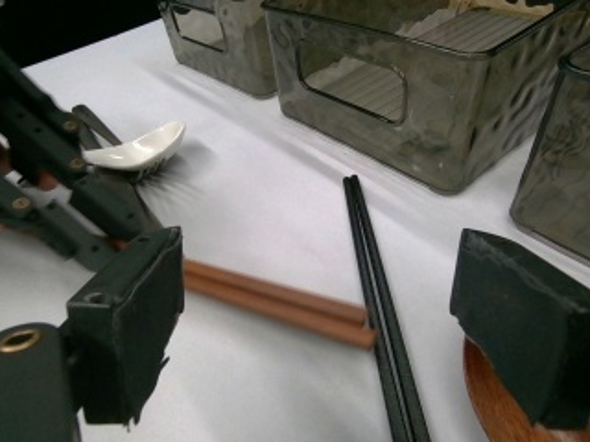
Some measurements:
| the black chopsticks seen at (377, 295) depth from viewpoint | 175 millimetres |
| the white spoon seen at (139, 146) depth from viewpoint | 270 millimetres |
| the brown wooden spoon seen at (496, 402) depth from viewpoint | 128 millimetres |
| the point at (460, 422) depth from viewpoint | 136 millimetres |
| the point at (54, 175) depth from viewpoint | 196 millimetres |
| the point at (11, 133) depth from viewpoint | 188 millimetres |
